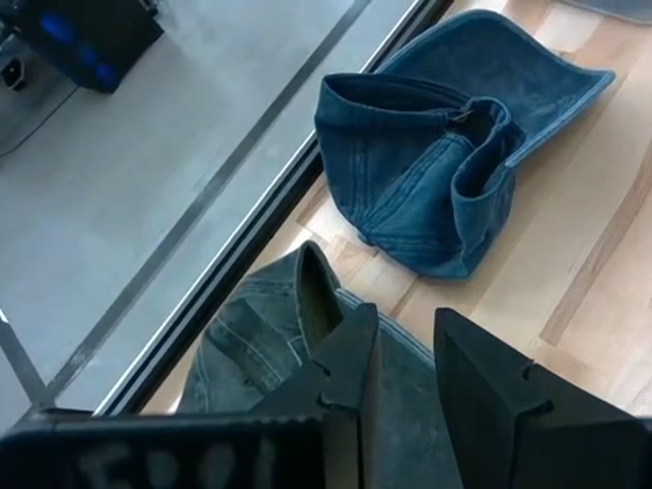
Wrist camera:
In the actual world, point column 133, row 49 is how far from point column 167, row 307?
A) 92.4 centimetres
B) 37.1 centimetres
C) 145.8 centimetres
D) 58.6 centimetres
Answer: C
Camera distance of point column 182, row 318?
A) 38.6 centimetres
B) 70.3 centimetres
Answer: A
Check whether point column 393, row 393 lies at a greater depth than point column 59, row 103.
A) No
B) Yes
Answer: A
